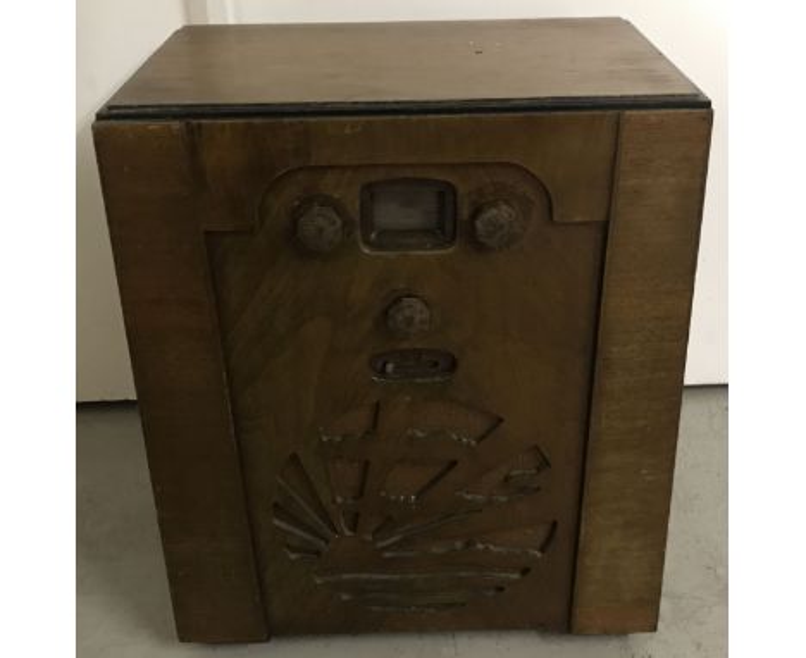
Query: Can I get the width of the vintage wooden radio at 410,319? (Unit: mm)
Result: 424
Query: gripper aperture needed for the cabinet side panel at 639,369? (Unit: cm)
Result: 6.4
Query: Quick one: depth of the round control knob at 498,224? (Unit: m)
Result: 1.048
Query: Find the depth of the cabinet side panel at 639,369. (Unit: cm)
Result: 111.8
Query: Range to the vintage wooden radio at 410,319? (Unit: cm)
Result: 107.8
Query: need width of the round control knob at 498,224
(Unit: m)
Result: 0.036
